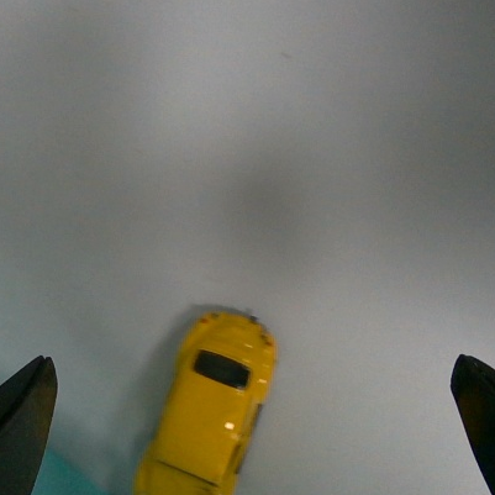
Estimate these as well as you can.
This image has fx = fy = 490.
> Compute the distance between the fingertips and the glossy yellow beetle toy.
Around 0.118 m
